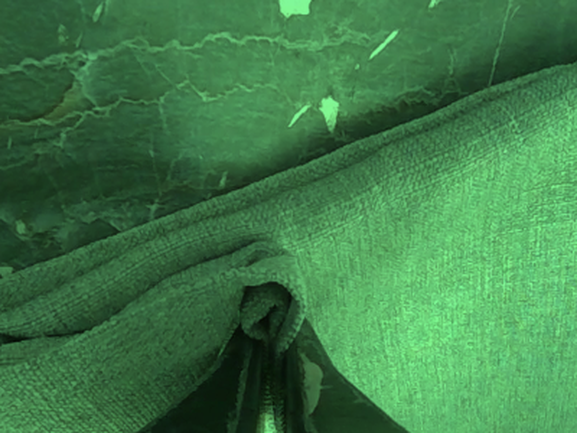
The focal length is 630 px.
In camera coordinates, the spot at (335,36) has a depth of 12.4 centimetres.
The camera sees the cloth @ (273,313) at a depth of 13.0 centimetres.
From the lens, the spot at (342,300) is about 15.0 centimetres away.
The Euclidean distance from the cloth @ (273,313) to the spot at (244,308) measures 0.7 centimetres.
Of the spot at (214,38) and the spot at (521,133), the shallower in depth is the spot at (214,38).
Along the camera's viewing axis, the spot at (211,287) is 12.0 centimetres out.
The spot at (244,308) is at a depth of 12.6 centimetres.
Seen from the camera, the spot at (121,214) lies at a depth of 12.3 centimetres.
